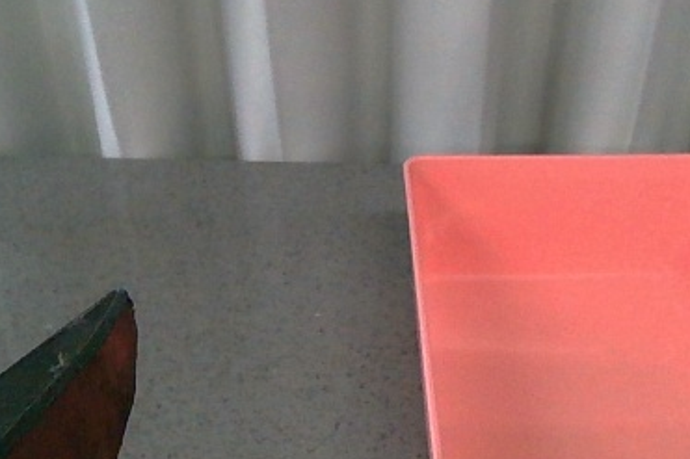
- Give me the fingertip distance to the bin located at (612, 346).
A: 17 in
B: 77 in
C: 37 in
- A
